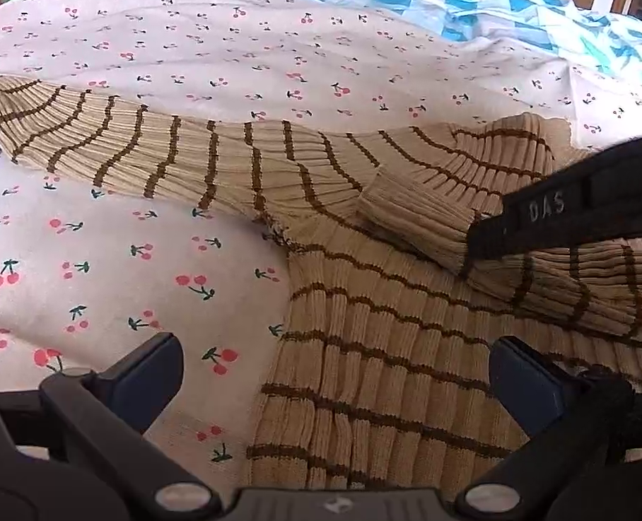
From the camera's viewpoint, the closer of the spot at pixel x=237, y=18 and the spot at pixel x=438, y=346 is the spot at pixel x=438, y=346.
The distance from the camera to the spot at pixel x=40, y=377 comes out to 172 mm.
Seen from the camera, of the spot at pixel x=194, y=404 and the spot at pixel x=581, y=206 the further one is the spot at pixel x=194, y=404.
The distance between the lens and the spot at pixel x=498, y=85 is 446 mm.
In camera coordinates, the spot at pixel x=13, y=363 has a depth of 173 mm.
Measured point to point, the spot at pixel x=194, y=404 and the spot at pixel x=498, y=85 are 397 mm apart.
